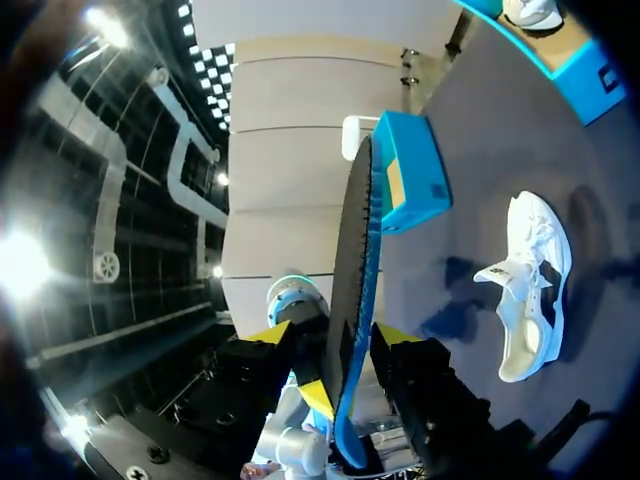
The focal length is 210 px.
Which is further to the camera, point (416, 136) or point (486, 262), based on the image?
point (416, 136)

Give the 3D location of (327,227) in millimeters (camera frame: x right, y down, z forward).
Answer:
(-56, -170, 1916)

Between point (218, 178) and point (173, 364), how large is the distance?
4632 mm

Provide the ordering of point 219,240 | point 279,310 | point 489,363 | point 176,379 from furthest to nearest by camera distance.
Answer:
point 219,240 > point 176,379 > point 489,363 > point 279,310

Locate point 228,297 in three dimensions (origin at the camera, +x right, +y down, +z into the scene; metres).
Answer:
(-0.941, 0.460, 1.681)

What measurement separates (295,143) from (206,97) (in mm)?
3488

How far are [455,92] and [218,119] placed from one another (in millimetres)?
5162

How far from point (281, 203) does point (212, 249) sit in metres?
4.035

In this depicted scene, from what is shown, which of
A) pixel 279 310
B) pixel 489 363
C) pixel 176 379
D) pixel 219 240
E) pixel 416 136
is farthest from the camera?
pixel 219 240

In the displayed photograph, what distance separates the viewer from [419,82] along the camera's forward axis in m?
1.508

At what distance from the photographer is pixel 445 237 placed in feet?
1.693

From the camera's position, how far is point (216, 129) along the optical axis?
3.910 meters

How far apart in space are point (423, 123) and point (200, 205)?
5.324 metres

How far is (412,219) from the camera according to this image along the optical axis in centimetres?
59.9

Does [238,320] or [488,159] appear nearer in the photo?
[488,159]

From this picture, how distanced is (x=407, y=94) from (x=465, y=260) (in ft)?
7.256

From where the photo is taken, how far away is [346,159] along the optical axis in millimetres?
1945

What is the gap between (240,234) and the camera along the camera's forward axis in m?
1.790

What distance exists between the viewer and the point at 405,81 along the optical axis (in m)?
1.666

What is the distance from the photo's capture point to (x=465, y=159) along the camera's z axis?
0.397 meters

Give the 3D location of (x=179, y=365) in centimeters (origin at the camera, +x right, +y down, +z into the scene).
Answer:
(-345.6, 267.8, 320.0)

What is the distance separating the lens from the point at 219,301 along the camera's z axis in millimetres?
5069

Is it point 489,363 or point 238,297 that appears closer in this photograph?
point 489,363
